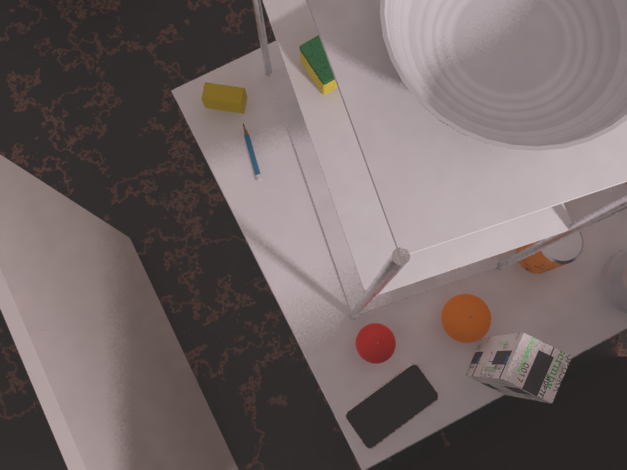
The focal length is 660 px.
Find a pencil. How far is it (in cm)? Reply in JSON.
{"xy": [251, 154], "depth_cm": 111.5}
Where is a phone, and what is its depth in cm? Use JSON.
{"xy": [391, 406], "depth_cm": 103.7}
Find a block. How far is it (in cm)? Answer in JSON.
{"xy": [224, 98], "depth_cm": 109.9}
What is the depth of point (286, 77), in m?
1.143
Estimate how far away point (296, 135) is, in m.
1.123
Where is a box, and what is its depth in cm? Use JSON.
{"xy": [520, 366], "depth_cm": 83.9}
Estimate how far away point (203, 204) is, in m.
1.859
